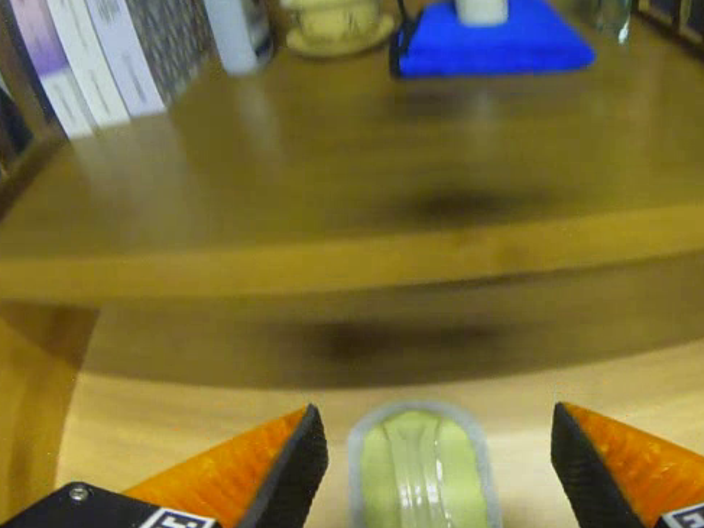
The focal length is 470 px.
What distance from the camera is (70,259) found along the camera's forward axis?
0.227m

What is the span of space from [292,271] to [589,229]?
126 mm

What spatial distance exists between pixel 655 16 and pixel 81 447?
0.606m

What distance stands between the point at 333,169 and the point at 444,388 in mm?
149

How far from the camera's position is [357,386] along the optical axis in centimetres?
26.7

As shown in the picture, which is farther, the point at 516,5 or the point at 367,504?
the point at 516,5

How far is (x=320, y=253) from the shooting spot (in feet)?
0.657

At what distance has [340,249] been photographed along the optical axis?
199mm

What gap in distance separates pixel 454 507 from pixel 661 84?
0.325 m

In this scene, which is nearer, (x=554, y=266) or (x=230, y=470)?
(x=230, y=470)

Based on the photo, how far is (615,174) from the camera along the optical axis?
199mm

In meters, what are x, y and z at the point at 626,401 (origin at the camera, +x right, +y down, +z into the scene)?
(0.146, 0.092, 0.220)

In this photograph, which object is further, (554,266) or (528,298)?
(528,298)

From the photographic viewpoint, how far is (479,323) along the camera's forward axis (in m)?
0.279

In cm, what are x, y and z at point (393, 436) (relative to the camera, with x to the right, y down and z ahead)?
(1.9, 10.7, 24.1)

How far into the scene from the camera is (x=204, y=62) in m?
0.379

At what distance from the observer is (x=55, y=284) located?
217mm
